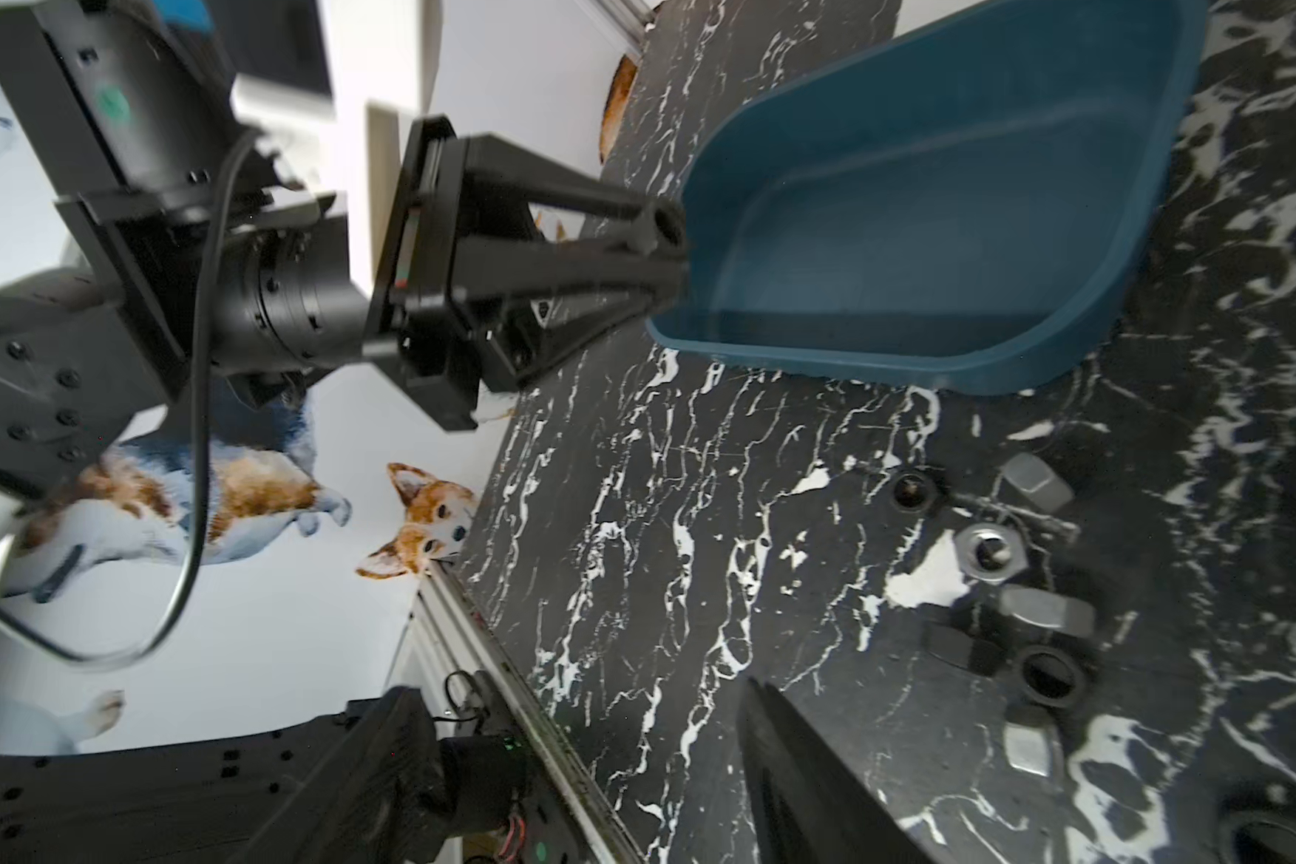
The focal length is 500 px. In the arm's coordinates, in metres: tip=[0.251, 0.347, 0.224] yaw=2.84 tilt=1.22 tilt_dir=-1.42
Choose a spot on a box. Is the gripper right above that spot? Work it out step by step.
Box: pixel (891, 154)
Where the gripper would land: (963, 731)
Gap right in the picture ≈ 0.063 m (measured parallel to the ground, though from here the point appears left of the landing spot)
Gap up in the picture ≈ 0.292 m
Picture right, in the arm's axes = (cos(yaw), sin(yaw)) = (cos(2.84), sin(2.84)) = (-0.955, 0.297)
Picture up, in the arm's axes = (-sin(yaw), cos(yaw)) = (-0.297, -0.955)
Move = gap right * picture right + gap up * picture up = 0.063 * (-0.955, 0.297) + 0.292 * (-0.297, -0.955) = (-0.147, -0.260) m
Goal = tip + move = (0.251, 0.347) + (-0.147, -0.260) = (0.104, 0.087) m
Distance to move = sqrt((-0.147)^2 + (-0.260)^2) = 0.299 m
Lined up (within 0.02 m)? 0.299 >= 0.02, so no
